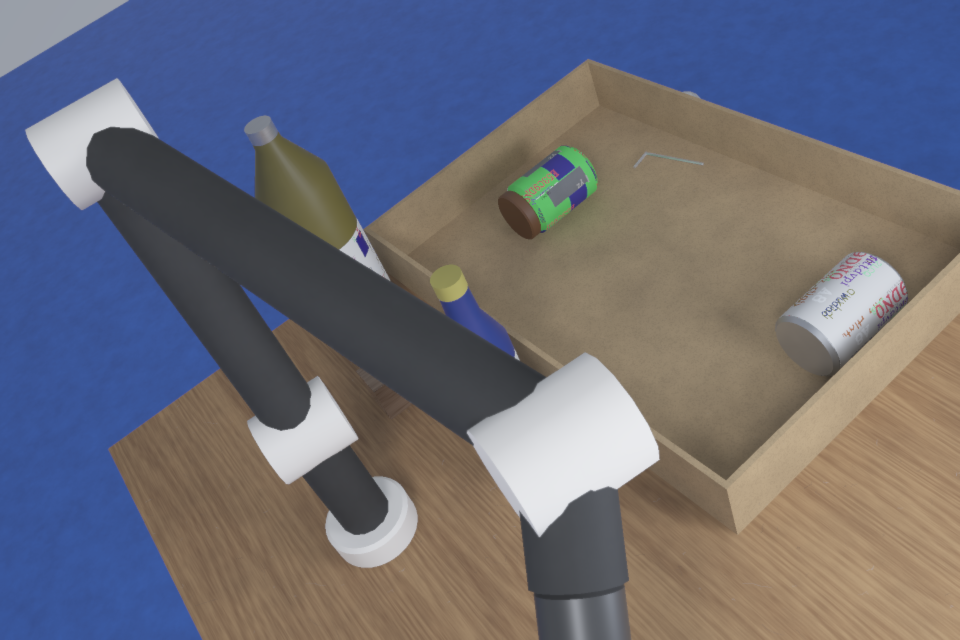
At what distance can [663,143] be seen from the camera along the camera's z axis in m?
1.238

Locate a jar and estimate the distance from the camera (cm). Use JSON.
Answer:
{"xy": [548, 192], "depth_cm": 114.7}

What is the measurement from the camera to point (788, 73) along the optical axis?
108.50 inches

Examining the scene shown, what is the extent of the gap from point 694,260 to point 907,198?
0.230 m

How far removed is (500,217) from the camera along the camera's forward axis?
4.071 feet

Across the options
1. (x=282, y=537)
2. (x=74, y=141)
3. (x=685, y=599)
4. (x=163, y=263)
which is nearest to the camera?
(x=74, y=141)

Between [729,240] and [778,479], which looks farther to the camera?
[729,240]

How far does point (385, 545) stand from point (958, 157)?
1.993 metres

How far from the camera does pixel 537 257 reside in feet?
3.820

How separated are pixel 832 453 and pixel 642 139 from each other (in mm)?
549

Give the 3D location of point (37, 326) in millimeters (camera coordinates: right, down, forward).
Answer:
(-1460, 21, 3104)

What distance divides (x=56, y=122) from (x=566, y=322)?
590 mm

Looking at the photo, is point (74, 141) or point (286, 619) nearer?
point (74, 141)

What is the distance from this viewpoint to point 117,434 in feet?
8.562

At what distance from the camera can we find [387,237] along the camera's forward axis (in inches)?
47.89

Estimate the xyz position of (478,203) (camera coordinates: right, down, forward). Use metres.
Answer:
(-0.002, -0.158, 1.276)

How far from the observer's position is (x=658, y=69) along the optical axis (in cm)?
297.9

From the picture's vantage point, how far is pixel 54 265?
10.943 feet
